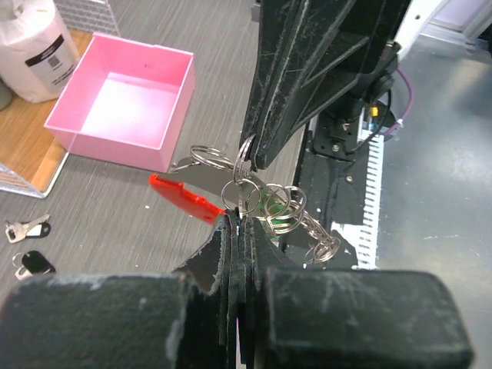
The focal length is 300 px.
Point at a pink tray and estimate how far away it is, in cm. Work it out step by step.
Location: (118, 111)
Edges: (107, 161), (133, 41)
Apparent size = sqrt((133 - 107)^2 + (161 - 41)^2) = 123 px
Real size: about 17.8 cm
Depth = focal length * real size / apparent size = 300 * 17.8 / 123 = 43.4 cm
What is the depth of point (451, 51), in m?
0.61
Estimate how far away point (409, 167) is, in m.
0.49
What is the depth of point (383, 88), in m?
0.40
